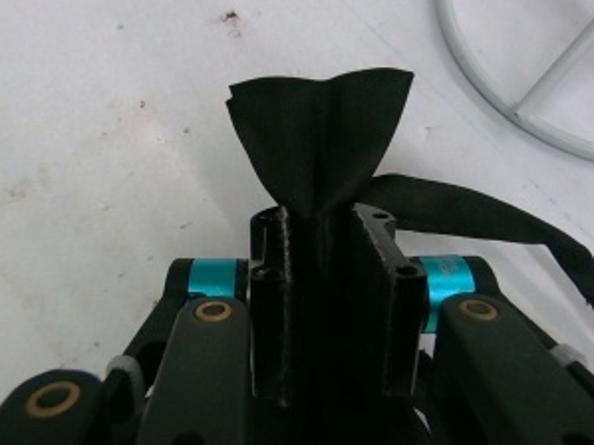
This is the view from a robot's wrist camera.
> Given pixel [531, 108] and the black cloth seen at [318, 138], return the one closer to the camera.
That would be the black cloth seen at [318, 138].
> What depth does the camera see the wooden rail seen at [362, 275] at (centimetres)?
I can't spot any wooden rail.
